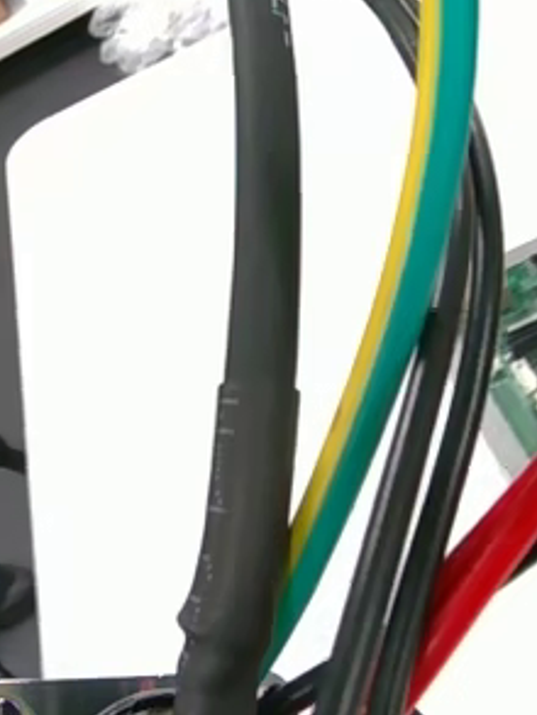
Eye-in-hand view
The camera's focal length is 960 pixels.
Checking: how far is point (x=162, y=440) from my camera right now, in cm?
Estimated at 64.5 cm.

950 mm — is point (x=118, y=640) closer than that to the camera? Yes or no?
Yes.

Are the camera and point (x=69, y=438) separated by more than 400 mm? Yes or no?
Yes.

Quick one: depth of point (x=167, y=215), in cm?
Point (x=167, y=215) sits about 81.5 cm away.

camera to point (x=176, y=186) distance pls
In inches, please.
About 33.1 in from the camera.

